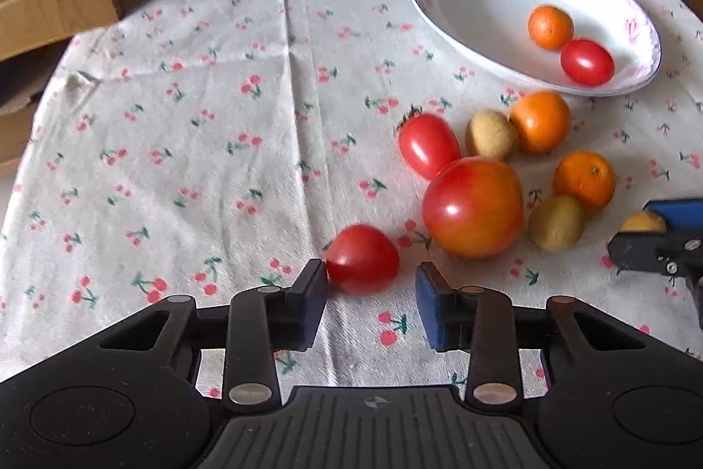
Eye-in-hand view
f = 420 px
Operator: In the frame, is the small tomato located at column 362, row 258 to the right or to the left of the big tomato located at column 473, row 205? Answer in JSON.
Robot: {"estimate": "left"}
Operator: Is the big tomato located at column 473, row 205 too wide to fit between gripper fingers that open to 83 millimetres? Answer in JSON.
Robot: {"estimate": false}
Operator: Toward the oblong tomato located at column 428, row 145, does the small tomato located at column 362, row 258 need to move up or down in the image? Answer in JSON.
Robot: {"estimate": "up"}
